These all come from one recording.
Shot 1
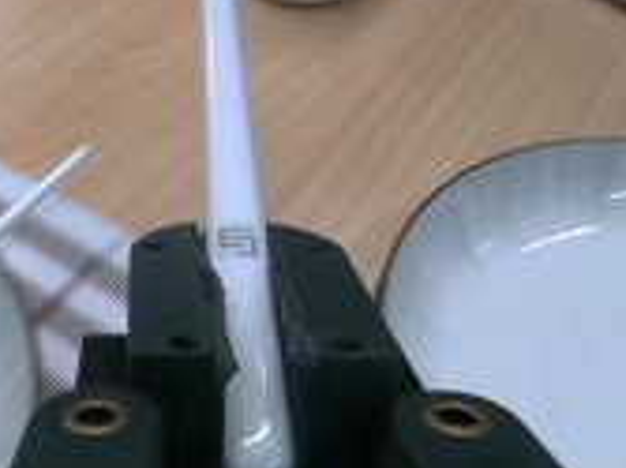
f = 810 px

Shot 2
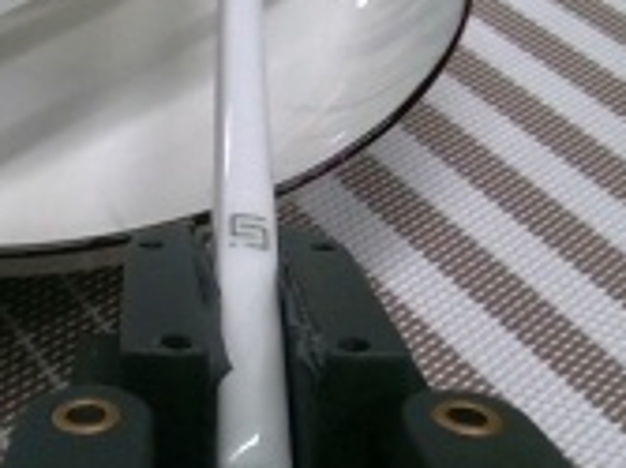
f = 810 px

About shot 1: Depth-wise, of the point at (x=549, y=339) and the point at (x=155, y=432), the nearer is the point at (x=155, y=432).
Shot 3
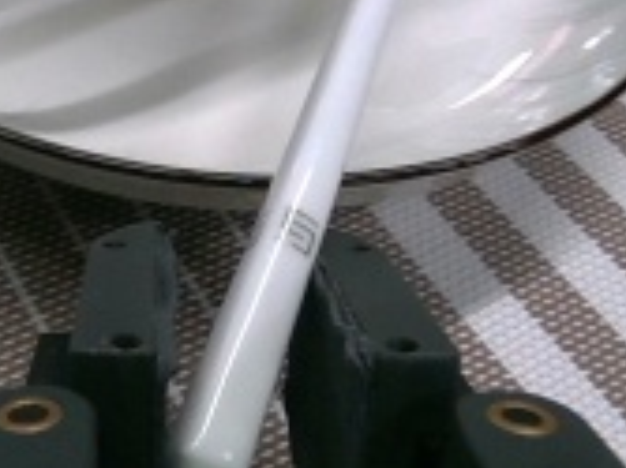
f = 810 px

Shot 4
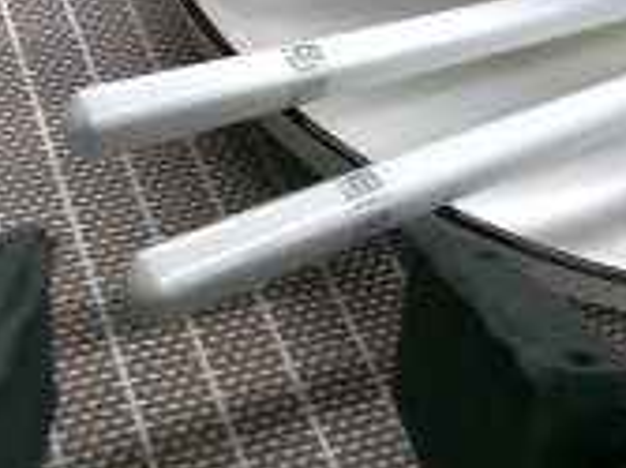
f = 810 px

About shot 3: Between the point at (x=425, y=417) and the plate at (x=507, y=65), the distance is 10.5cm.
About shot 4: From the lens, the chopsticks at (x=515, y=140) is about 11.7cm away.
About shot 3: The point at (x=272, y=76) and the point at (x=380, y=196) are 4.8cm apart.
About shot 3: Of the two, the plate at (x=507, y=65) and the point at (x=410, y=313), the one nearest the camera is the point at (x=410, y=313).
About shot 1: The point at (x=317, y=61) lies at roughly 36.2cm from the camera.
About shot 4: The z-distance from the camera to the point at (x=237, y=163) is 15.0cm.
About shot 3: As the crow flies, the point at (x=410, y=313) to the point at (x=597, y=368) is 7.0cm.
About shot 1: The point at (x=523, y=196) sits 26.4cm from the camera.
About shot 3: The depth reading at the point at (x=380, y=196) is 11.9cm.
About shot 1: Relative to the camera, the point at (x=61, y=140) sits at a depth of 30.3cm.
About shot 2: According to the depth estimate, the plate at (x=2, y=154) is 14.7cm from the camera.
